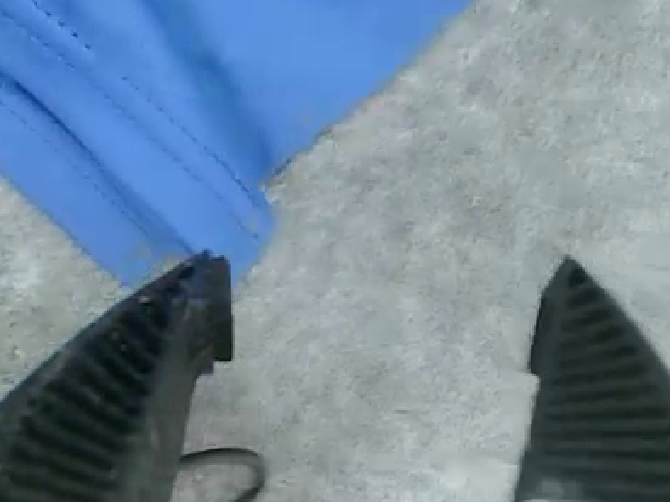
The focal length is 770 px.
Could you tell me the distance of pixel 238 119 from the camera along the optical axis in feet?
0.576

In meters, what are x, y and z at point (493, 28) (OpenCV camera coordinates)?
(0.040, -0.057, 0.199)

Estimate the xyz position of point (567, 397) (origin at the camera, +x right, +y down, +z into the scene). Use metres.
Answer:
(0.028, 0.017, 0.098)

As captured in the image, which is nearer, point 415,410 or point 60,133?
point 60,133

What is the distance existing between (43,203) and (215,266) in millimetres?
61

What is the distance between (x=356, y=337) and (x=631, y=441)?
0.134m

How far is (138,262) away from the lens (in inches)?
7.18

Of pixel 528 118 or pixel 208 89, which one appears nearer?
pixel 208 89

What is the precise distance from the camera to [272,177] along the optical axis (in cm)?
19.2

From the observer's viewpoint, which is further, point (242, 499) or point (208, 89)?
point (242, 499)

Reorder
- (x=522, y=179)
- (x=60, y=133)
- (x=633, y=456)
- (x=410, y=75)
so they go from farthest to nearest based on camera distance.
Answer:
(x=522, y=179)
(x=410, y=75)
(x=60, y=133)
(x=633, y=456)

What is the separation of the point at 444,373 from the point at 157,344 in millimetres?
143

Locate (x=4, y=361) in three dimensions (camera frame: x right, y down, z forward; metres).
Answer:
(-0.080, 0.027, 0.182)

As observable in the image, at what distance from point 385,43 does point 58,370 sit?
113mm

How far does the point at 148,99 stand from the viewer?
160 millimetres

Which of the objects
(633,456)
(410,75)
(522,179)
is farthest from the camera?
(522,179)

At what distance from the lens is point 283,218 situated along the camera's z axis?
198 mm

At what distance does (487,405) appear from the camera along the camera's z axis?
0.826 feet

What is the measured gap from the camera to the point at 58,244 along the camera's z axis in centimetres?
17.7

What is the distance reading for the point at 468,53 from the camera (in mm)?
199

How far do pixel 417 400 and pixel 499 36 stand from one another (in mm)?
109

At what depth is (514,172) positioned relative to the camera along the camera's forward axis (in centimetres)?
22.0

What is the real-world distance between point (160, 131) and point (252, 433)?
9.8 centimetres
